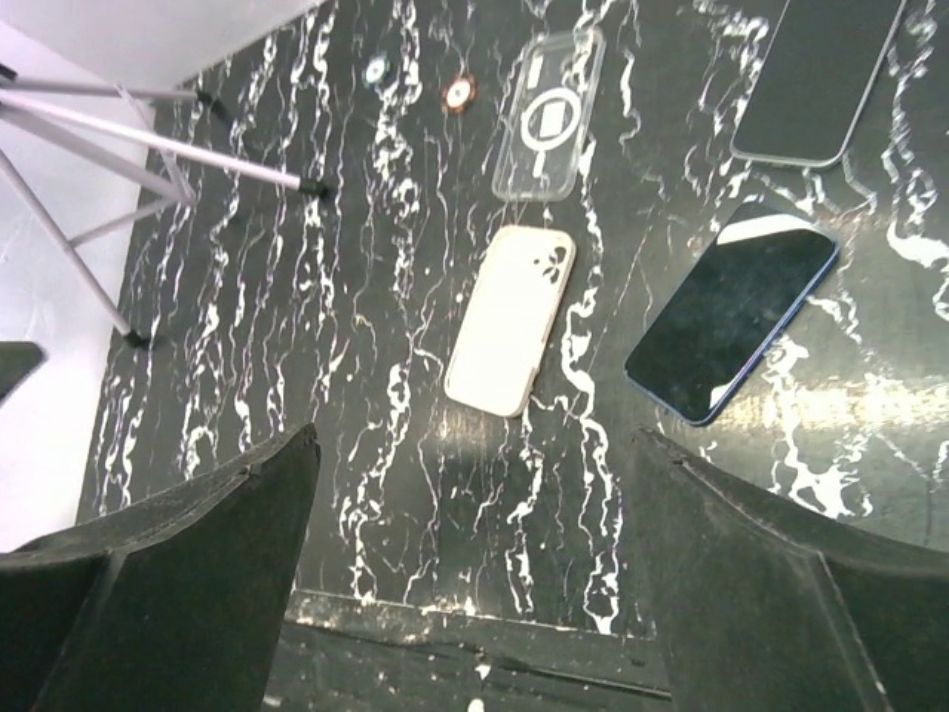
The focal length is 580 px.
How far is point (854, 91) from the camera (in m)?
0.375
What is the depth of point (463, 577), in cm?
44.5
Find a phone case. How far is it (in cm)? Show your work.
Location: (528, 260)
Edge pixels: (479, 408), (538, 229)
Apparent size = sqrt((538 - 479)^2 + (408 - 229)^2) = 188 px
Real size: about 15.3 cm
Distance = focal length * real size / apparent size = 580 * 15.3 / 188 = 47.2 cm
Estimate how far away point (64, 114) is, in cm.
54.7
